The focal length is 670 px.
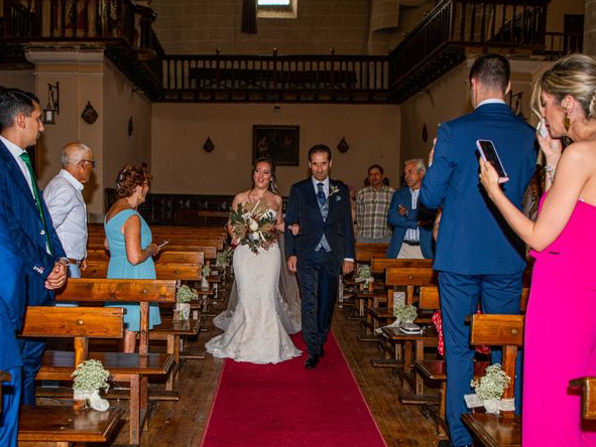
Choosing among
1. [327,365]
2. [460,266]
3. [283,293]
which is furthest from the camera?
[283,293]

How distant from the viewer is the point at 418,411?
4.92 m

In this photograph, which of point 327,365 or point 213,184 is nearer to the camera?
point 327,365

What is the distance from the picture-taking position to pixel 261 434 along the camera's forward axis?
433 cm

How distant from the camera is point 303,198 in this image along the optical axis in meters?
6.13

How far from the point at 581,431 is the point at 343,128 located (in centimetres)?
1709

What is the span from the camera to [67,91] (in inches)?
493

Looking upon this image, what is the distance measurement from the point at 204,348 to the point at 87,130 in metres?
7.18

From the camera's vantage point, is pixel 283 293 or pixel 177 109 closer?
pixel 283 293

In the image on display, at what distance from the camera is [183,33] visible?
21758mm

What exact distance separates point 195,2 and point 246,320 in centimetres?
1746

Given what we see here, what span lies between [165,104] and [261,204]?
13.5m

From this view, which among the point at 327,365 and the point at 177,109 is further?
the point at 177,109

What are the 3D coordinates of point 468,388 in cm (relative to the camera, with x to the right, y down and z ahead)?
(88, 86, 349)

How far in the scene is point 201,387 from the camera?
5.47 m

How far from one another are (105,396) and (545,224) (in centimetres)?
368

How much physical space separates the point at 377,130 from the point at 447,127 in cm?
1600

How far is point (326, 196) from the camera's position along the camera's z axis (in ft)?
20.2

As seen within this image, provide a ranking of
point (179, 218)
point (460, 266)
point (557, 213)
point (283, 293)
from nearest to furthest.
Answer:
point (557, 213) → point (460, 266) → point (283, 293) → point (179, 218)

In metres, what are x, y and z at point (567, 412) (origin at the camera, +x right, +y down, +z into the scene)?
(0.97, 0.68, 2.42)

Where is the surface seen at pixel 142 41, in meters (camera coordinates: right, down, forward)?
(-3.25, -3.81, 14.00)

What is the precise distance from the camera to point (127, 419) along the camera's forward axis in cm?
466

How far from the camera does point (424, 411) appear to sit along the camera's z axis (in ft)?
15.9
